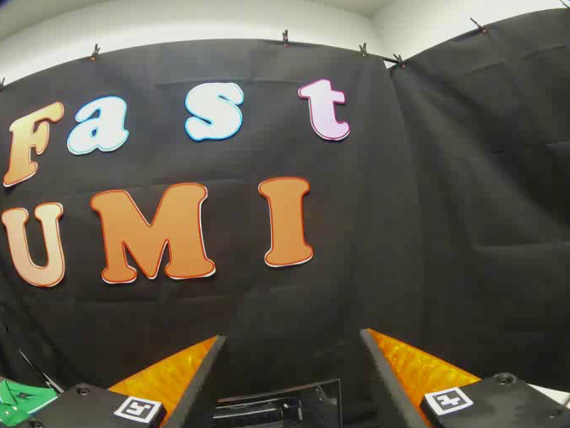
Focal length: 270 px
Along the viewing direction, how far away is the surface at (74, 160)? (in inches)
about 26.6 in
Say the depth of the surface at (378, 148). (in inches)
about 41.3 in
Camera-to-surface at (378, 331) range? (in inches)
about 37.5 in
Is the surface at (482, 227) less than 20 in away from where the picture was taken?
no
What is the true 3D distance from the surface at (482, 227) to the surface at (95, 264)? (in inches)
about 53.1 in
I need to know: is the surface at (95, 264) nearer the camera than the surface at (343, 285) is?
yes
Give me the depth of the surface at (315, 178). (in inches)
about 37.6 in
